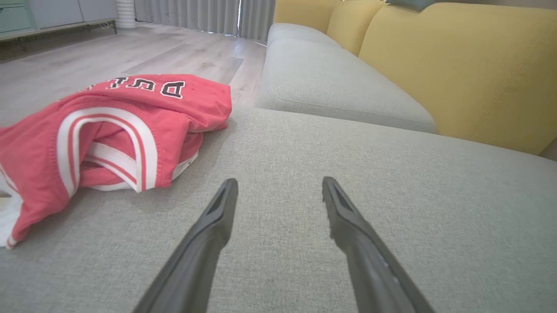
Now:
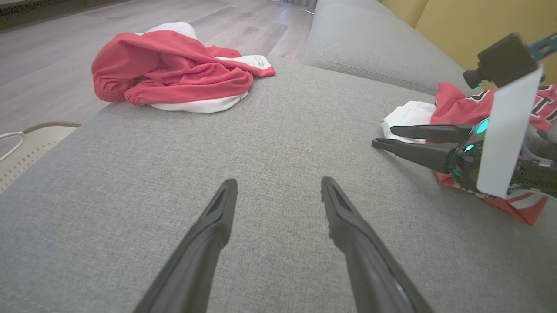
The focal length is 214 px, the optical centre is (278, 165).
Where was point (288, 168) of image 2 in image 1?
[246, 247]
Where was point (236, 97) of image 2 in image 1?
[185, 163]
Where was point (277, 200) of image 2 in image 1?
[236, 292]
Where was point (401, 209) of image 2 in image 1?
hidden
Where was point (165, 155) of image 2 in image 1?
[99, 254]
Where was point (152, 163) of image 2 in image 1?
[83, 268]
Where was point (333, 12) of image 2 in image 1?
[283, 48]
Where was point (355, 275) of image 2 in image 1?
on the gripper
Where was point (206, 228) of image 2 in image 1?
on the gripper
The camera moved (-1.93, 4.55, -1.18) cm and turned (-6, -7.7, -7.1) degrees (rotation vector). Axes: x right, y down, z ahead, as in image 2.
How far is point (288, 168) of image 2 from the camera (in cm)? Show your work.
In image 1: (246, 247)
Lens distortion: small
Without the rotation = (246, 247) rotated by (6, 7.7, 7.1) degrees = (267, 219)
Parallax in y = 219 - 168 = 51 px
Pixels from centre = 219 - 165 = 54 px
Depth = (focal length × move down - pixels from centre × move ahead) / parallax = (214 × 4.55 - 54 × (-1.18)) / 51 = (973.7 - (-63.72)) / 51 = 1037.42 / 51 = 20.3 cm
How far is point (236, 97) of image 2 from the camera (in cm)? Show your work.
In image 1: (185, 163)
Lens distortion: small
Without the rotation = (185, 163) rotated by (6, 7.7, 7.1) degrees = (219, 132)
Parallax in y = 132 - 97 = 35 px
Pixels from centre = 132 - 165 = -33 px
Depth = (focal length × move down - pixels from centre × move ahead) / parallax = (214 × 4.55 - (-33) × (-1.18)) / 35 = (973.7 - 38.94) / 35 = 934.76 / 35 = 26.7 cm
